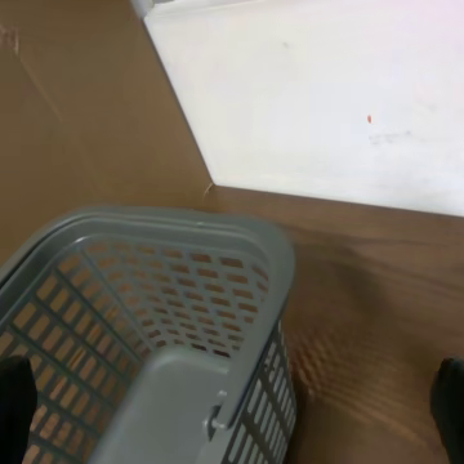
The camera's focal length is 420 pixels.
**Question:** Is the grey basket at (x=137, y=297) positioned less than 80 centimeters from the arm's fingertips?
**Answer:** Yes.

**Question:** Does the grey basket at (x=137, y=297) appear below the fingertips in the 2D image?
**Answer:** No.

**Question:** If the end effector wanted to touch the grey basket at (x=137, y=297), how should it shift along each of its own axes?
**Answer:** 11.5 centimeters to the left, 22.9 centimeters down and 36.1 centimeters forward.

